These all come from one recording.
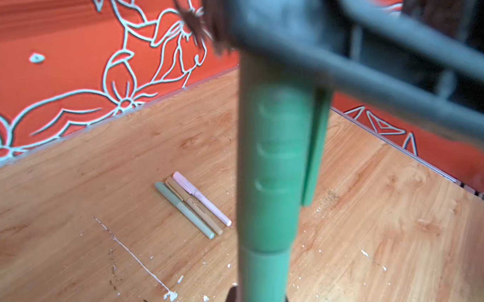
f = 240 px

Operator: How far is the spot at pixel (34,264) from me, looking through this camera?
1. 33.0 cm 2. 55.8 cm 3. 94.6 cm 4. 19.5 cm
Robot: 1
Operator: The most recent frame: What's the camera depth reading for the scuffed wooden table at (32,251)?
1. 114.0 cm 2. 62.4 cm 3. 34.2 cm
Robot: 3
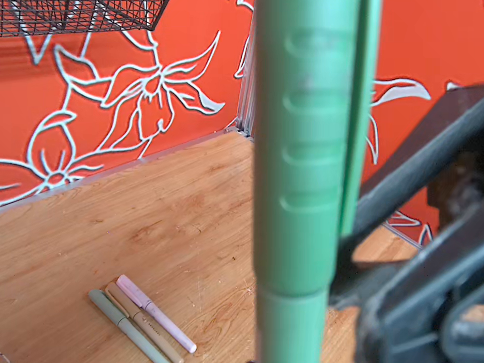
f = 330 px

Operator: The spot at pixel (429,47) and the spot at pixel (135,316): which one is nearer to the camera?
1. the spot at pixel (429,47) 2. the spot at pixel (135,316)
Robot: 2
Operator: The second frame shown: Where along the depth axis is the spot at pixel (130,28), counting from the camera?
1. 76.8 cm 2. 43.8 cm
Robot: 2
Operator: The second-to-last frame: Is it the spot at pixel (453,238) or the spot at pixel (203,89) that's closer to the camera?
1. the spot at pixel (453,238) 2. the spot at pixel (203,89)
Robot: 1
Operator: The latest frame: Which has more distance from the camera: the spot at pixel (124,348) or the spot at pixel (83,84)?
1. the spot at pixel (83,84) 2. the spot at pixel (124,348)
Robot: 1
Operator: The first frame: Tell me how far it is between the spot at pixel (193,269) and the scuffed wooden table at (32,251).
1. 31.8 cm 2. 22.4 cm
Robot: 2
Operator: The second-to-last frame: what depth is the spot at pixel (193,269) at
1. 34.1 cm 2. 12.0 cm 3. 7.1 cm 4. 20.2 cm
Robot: 1
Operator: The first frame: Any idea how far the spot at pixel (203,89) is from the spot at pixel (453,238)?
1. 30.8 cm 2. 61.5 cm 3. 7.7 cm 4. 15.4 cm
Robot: 2
